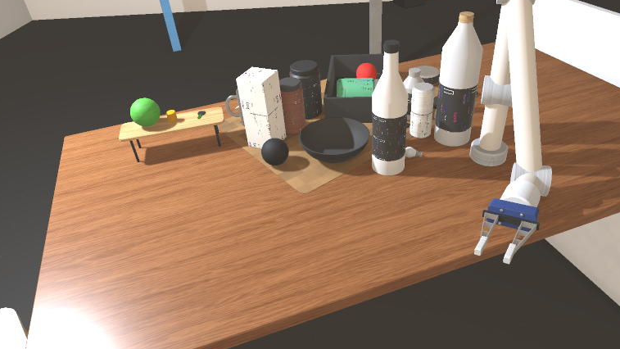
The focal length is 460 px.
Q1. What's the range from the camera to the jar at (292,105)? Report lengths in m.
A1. 1.17 meters.

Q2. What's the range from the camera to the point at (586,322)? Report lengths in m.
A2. 1.46 meters.

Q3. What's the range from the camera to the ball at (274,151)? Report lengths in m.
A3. 1.07 meters.

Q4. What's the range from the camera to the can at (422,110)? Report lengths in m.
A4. 1.11 meters.

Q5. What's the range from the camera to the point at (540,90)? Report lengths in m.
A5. 1.32 meters.

